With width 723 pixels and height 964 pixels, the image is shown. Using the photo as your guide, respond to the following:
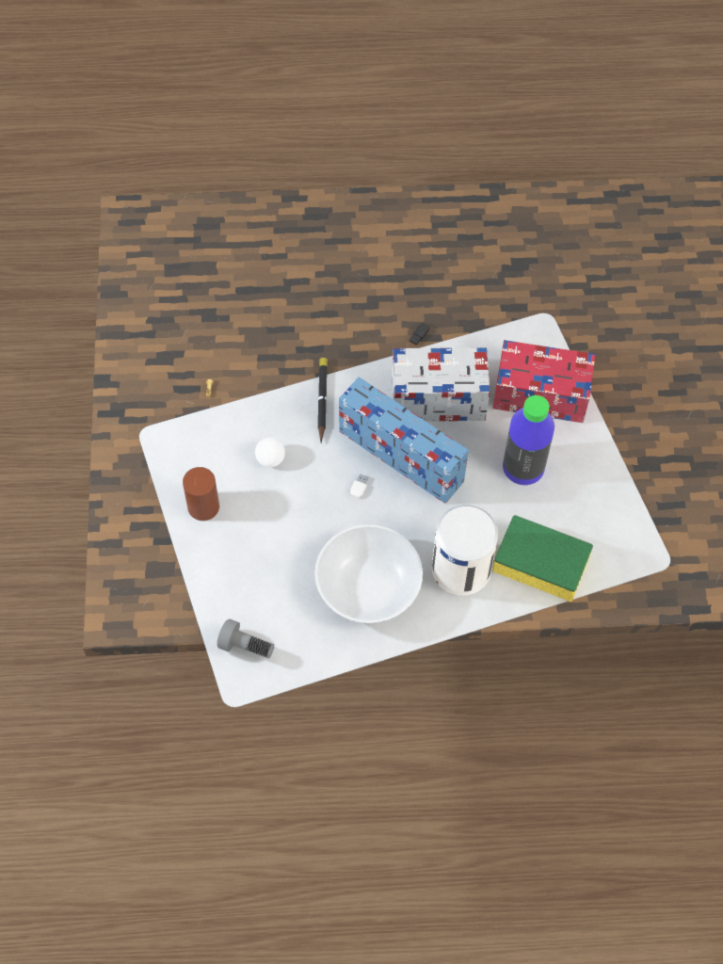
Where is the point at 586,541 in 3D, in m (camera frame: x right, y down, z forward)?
(0.278, 0.074, 1.890)

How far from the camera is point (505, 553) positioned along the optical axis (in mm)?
1881

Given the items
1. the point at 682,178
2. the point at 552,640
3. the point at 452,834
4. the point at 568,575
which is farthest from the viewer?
the point at 552,640

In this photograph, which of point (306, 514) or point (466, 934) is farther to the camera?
point (466, 934)

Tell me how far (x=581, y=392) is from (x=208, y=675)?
88.6 centimetres

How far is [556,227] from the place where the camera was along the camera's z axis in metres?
2.164

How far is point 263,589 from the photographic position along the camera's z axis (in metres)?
1.894

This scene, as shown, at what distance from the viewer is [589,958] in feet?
7.578

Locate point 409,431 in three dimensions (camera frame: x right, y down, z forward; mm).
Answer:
(60, -63, 1903)

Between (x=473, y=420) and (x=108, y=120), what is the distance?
140.8cm

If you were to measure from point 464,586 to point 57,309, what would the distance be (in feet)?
4.246

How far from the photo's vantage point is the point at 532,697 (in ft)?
8.220

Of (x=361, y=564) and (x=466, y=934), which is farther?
(x=466, y=934)

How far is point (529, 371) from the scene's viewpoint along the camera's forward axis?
1.975m

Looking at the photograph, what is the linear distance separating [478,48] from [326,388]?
141.7cm

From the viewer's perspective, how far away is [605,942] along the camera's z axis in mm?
2321

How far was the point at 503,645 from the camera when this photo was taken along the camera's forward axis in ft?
8.359
